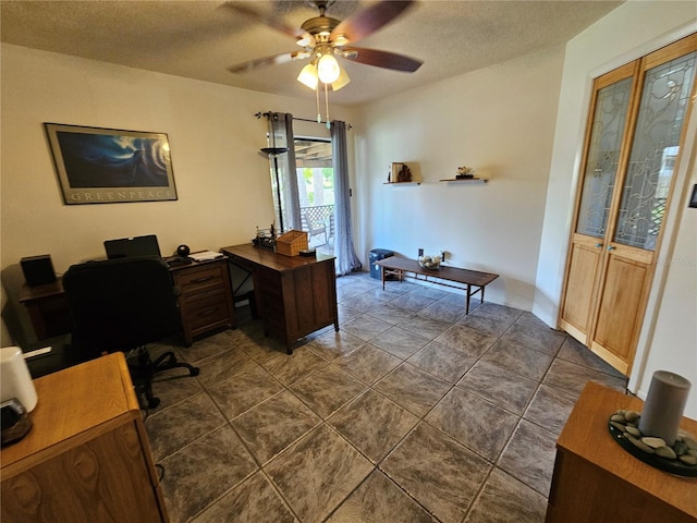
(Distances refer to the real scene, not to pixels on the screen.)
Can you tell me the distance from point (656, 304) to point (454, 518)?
170cm

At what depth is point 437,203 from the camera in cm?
376

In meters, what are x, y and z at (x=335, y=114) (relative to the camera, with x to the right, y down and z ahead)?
(-0.18, -2.13, 4.23)

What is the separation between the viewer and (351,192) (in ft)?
15.1

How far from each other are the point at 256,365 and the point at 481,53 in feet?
11.2

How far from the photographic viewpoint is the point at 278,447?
1.66 meters

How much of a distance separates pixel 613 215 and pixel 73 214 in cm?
436

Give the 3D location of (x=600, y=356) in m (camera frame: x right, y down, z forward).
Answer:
(1.98, 0.75, 2.28)

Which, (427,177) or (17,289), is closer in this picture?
(17,289)

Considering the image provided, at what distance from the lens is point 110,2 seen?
1716 millimetres

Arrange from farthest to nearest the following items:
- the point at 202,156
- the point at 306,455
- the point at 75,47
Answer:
the point at 202,156, the point at 75,47, the point at 306,455

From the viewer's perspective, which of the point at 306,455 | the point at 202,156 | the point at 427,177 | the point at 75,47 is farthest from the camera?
the point at 427,177

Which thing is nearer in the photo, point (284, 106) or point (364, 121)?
point (284, 106)

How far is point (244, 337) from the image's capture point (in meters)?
2.88

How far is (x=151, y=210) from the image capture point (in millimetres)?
2889

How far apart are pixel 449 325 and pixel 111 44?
3.72 meters

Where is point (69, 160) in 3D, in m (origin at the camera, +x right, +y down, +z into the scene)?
(-2.35, -0.85, 2.45)

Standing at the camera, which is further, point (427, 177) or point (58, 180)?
point (427, 177)

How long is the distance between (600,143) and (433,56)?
5.16 ft

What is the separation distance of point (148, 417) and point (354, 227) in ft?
11.8

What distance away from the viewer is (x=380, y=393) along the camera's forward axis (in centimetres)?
205

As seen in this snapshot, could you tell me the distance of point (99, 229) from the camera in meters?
2.66

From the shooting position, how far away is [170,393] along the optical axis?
83.7 inches
